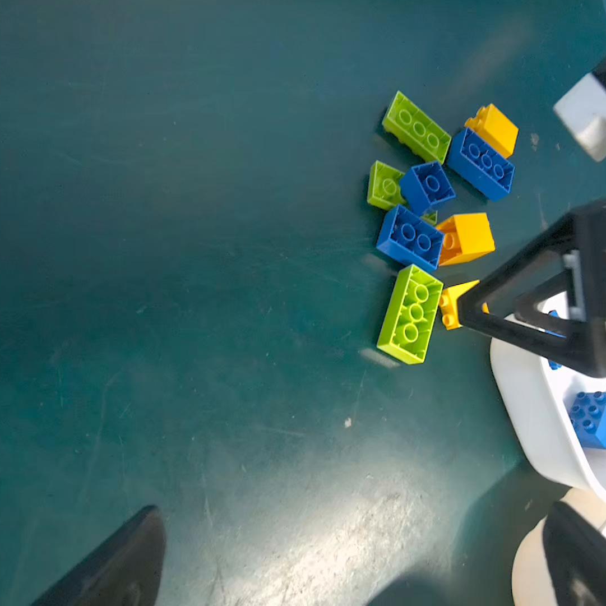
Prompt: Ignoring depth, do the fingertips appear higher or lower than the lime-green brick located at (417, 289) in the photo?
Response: In the photo, the fingertips appear lower than the lime-green brick located at (417, 289).

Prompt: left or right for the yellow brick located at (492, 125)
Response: I'd say right.

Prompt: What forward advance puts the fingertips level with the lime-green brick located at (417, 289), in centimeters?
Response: 20.3 cm ahead.

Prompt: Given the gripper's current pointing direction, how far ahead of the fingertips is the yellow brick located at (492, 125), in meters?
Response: It's 0.312 m.

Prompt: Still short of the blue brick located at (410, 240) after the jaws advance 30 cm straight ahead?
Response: no

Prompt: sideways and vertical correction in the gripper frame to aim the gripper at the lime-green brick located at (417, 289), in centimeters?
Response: To center the lime-green brick located at (417, 289) on the tool axis, the gripper moves 5.3 cm right and 3.8 cm down.

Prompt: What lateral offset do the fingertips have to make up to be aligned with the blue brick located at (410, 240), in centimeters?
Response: Roughly 4.9 cm right for the blue brick located at (410, 240).

